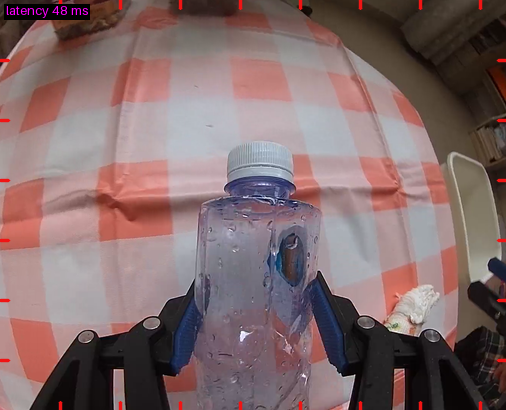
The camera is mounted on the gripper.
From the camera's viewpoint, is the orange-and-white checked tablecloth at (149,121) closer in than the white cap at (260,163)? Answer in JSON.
{"estimate": false}
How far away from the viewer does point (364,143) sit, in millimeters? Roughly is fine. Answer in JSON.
{"estimate_mm": 215}
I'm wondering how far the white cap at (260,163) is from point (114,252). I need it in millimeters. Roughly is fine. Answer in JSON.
{"estimate_mm": 114}
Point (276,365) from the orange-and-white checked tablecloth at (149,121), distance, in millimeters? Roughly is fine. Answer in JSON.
{"estimate_mm": 185}
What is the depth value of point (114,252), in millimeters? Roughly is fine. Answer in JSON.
{"estimate_mm": 138}
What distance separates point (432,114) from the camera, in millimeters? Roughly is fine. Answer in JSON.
{"estimate_mm": 771}
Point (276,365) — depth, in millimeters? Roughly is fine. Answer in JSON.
{"estimate_mm": 84}
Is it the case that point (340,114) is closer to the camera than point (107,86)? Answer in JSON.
{"estimate": false}
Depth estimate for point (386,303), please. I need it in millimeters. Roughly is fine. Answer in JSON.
{"estimate_mm": 176}
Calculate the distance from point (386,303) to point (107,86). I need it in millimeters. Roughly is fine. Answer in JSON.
{"estimate_mm": 329}
